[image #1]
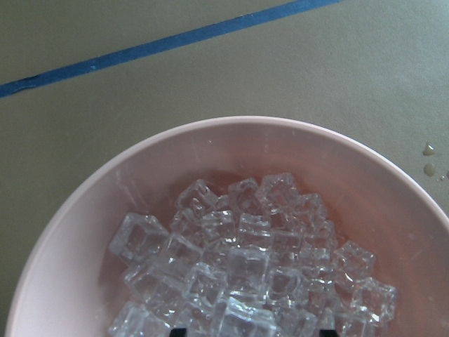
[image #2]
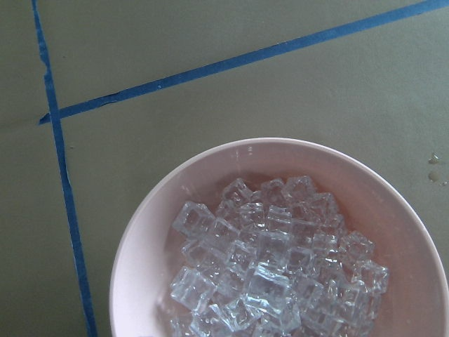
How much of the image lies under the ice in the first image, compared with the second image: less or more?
more
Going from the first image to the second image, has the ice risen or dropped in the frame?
dropped
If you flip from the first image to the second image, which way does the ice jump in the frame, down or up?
down
